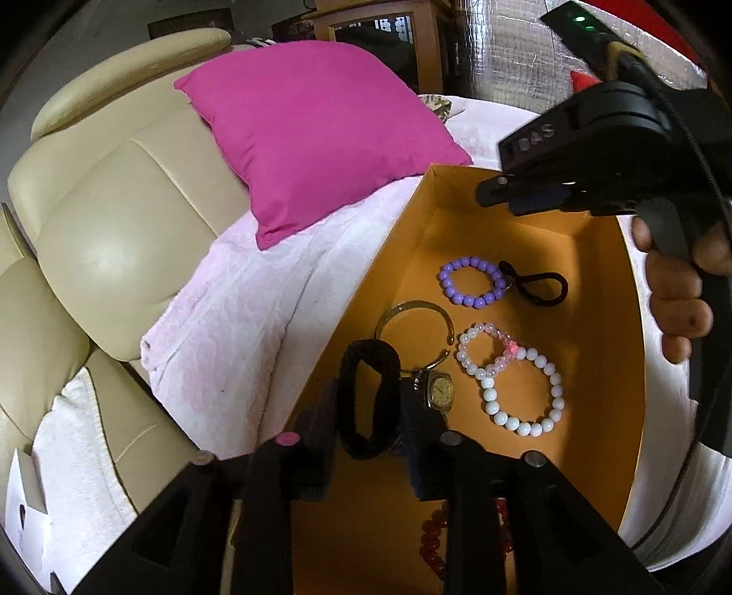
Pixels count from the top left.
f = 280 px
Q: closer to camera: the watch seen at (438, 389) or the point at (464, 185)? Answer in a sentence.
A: Depth-wise, of the watch seen at (438, 389) and the point at (464, 185), the nearer is the watch seen at (438, 389).
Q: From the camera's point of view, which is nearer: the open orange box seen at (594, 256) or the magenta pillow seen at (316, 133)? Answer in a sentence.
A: Between the open orange box seen at (594, 256) and the magenta pillow seen at (316, 133), the one that comes first in depth is the open orange box.
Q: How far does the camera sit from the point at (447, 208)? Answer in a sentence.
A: From the lens, the point at (447, 208) is about 297 mm away.
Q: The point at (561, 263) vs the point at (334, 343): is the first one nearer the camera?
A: Nope.
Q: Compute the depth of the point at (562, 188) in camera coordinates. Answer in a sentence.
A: The distance between the camera and the point at (562, 188) comes out to 132 mm.
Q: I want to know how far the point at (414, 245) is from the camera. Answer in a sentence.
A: The point at (414, 245) has a depth from the camera of 261 mm.
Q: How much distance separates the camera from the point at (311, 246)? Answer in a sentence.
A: The range from the camera to the point at (311, 246) is 307 mm.
